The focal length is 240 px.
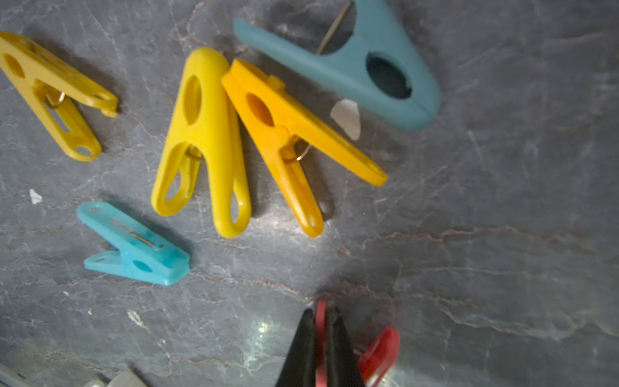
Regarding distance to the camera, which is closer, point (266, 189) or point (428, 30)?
point (428, 30)

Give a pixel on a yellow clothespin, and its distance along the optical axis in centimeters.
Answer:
[202, 143], 7.6 centimeters

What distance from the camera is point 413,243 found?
0.260 feet

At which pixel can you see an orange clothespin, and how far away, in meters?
[296,139], 0.074 meters

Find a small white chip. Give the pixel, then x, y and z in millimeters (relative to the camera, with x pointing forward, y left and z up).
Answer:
[347,117], at (75, -12, 23)

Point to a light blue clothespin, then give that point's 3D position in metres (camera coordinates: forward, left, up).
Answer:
(132,247), at (0.106, 0.077, -0.022)

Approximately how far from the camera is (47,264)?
15.2 cm

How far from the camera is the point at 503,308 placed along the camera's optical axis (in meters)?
0.076

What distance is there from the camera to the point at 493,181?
0.221ft

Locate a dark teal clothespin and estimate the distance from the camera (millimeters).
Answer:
[358, 59], 57 millimeters

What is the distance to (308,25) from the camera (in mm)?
71

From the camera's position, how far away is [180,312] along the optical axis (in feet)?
0.413

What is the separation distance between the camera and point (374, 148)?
75mm

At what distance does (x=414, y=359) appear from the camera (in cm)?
9.1

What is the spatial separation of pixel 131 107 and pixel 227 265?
0.074 meters

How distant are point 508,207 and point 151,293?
0.161m

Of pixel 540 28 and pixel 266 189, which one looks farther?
pixel 266 189

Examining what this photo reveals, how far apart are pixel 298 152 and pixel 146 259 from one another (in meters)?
0.081

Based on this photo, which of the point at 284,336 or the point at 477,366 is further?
the point at 284,336

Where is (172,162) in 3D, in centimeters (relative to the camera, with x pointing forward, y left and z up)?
(8.4, 4.8, 1.0)

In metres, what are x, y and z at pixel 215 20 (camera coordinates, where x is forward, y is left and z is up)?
(0.080, 0.031, 0.054)

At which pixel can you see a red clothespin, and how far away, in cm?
[379,353], 9.1 cm
